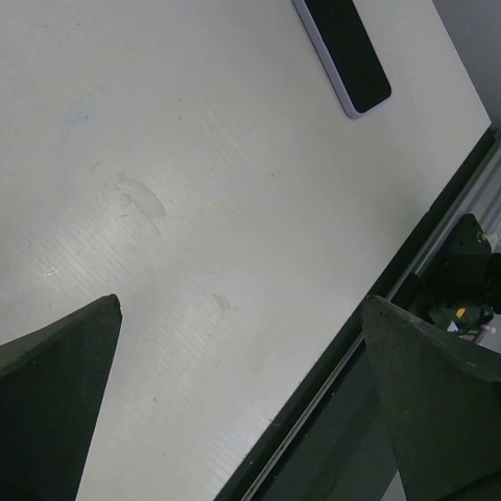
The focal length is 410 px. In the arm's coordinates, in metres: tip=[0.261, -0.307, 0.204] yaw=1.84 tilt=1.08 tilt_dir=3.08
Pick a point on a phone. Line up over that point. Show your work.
Phone: pixel (333, 25)
Spot straight below the gripper: (113, 302)
Offset right in the picture: about 0.212 m
Offset up in the picture: about 0.289 m
Picture right, in the arm's axes = (cos(yaw), sin(yaw)) = (cos(1.84), sin(1.84)) = (-0.266, 0.964)
Picture up, in the arm's axes = (-sin(yaw), cos(yaw)) = (-0.964, -0.266)
Move = offset right * picture right + offset up * picture up = 0.212 * (-0.266, 0.964) + 0.289 * (-0.964, -0.266) = (-0.335, 0.127) m
New position = tip + move = (0.261, -0.307) + (-0.335, 0.127) = (-0.074, -0.180) m
Distance to move = sqrt((-0.335)^2 + 0.127^2) = 0.358 m
Already lined up (within 0.02 m)? 0.358 >= 0.02, so no
